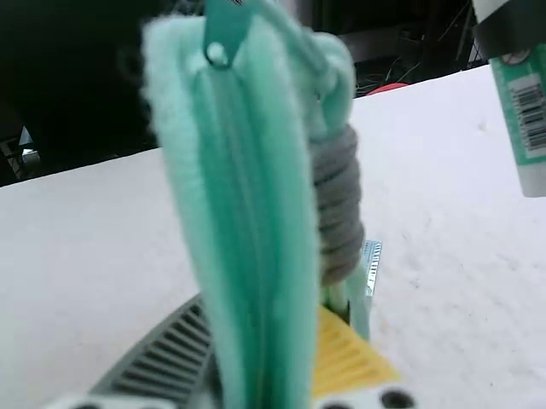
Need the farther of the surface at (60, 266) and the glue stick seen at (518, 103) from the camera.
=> the surface at (60, 266)
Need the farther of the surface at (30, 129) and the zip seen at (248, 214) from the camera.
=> the surface at (30, 129)
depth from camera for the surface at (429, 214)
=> around 39 centimetres
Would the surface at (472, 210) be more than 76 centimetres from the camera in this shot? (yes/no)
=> no
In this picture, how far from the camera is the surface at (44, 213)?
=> around 41 centimetres
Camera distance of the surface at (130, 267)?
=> around 35 centimetres
